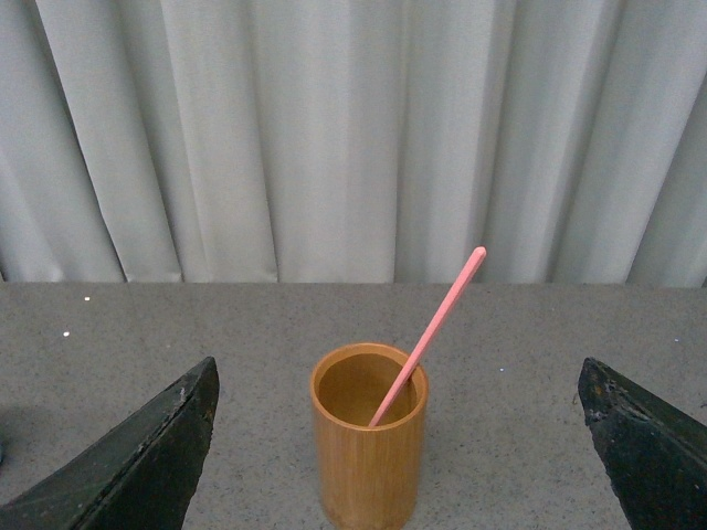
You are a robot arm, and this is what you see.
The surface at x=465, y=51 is 11.8 in above the tabletop.
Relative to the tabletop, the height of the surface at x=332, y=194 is 5.3 in.
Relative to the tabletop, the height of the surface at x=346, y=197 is 5.3 in.
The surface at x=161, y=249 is 2.1 in above the tabletop.
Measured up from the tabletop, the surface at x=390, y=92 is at 10.1 in.
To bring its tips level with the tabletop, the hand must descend 10.9 in.
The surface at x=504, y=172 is 5.8 in above the tabletop.
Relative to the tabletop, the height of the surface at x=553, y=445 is 0.0 in.
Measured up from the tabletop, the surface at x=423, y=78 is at 10.5 in.
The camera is 13.8 in above the tabletop.
